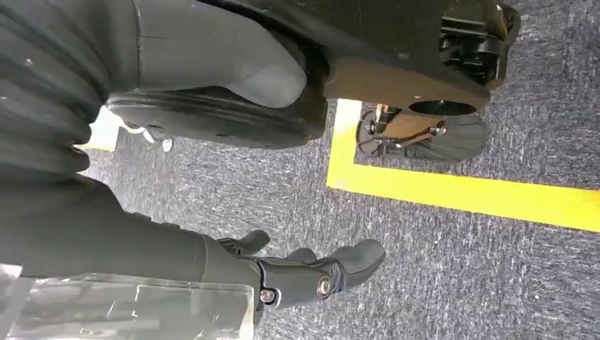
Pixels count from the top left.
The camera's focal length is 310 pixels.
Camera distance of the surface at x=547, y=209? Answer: Close to 32.1 cm.
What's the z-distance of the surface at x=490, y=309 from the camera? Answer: That's 34.3 cm.
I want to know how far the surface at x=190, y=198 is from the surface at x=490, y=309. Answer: That's roughly 59.3 cm.
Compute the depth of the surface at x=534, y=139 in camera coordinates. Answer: Maybe 33.2 cm.
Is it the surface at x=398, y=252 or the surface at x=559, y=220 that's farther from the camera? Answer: The more distant is the surface at x=398, y=252.
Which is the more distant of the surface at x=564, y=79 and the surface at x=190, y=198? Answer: The surface at x=190, y=198.
